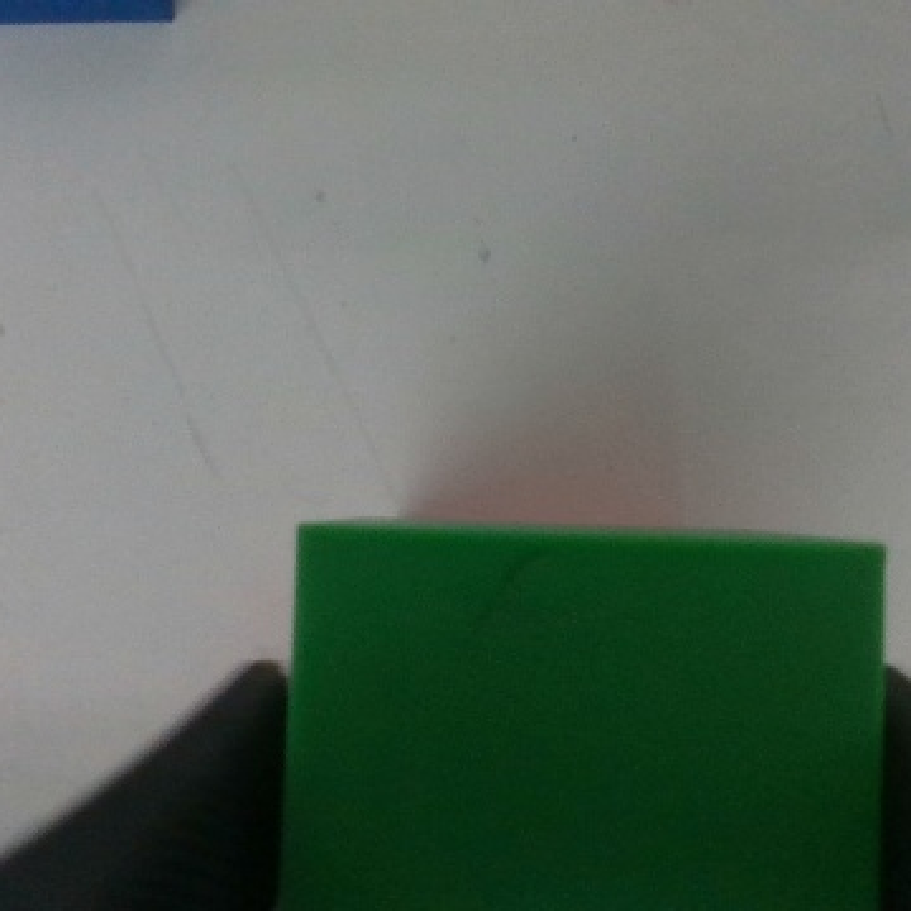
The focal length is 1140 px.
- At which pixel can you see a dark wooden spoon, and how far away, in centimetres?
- I'd need a view that shows the dark wooden spoon, and this one doesn't.
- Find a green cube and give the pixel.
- (588, 722)
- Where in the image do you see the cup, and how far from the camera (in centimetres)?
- I don't see any cup in this image.
